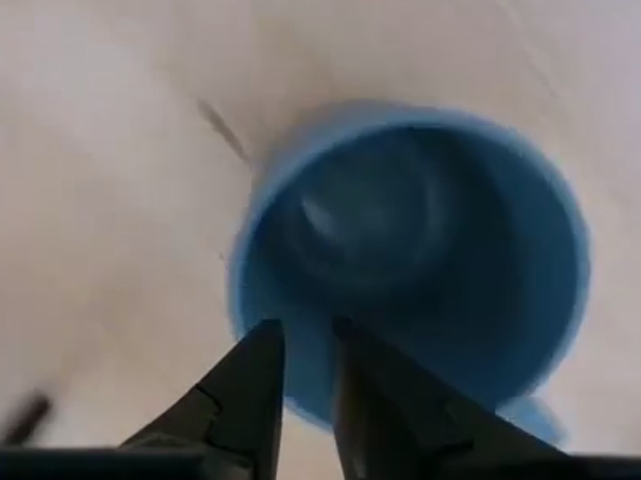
Input: Is the small grey-blue mug right of the gripper or left of it?
Output: right
Input: how far forward must the claw go to be level with the small grey-blue mug
No need to be exact.
Output: about 11 cm
